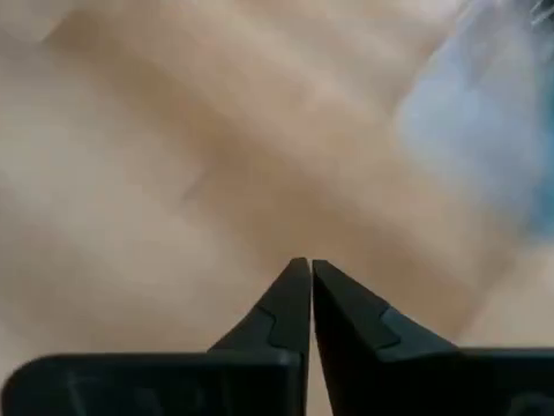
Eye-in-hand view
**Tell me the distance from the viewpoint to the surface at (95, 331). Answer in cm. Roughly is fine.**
Estimated at 19 cm.

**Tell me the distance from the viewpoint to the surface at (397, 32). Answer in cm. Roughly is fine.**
Estimated at 24 cm.

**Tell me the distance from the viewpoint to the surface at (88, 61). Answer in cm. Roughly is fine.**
Estimated at 21 cm.

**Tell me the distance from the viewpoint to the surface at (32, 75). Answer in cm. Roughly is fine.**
Estimated at 21 cm.

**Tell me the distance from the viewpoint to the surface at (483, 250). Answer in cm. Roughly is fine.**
Estimated at 22 cm.

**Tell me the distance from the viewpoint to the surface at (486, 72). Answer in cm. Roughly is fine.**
Estimated at 24 cm.

